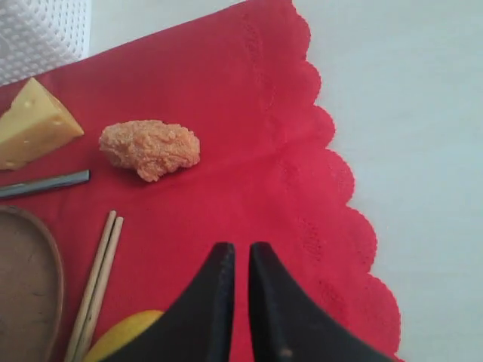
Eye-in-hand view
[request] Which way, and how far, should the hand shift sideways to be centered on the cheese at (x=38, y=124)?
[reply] About 145 millimetres to the left.
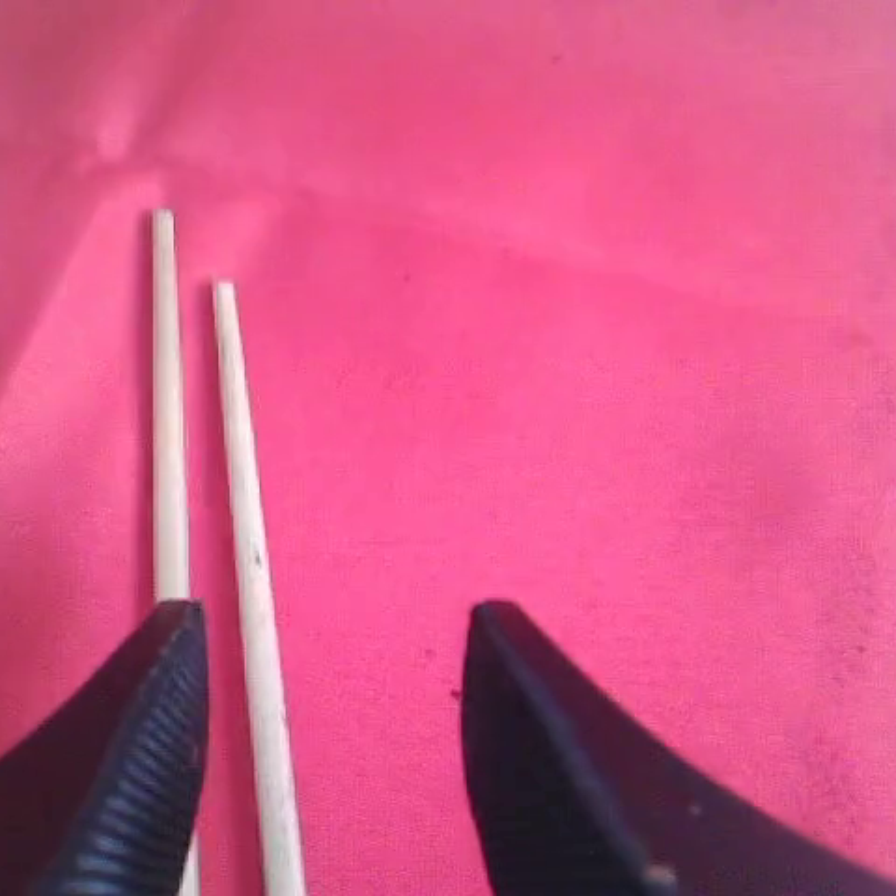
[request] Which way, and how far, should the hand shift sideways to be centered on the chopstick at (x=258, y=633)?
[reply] About 15 millimetres to the left.
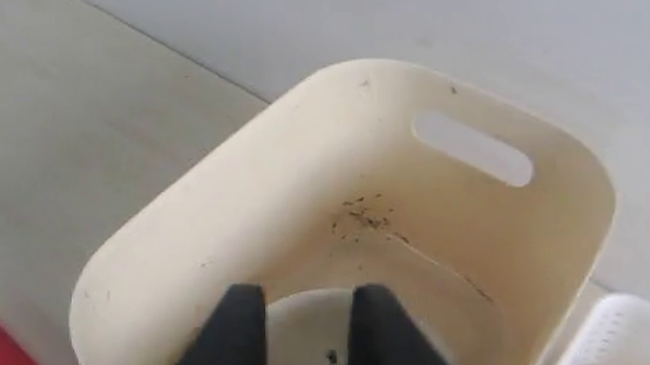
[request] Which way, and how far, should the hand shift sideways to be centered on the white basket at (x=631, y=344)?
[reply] About 172 millimetres to the right.
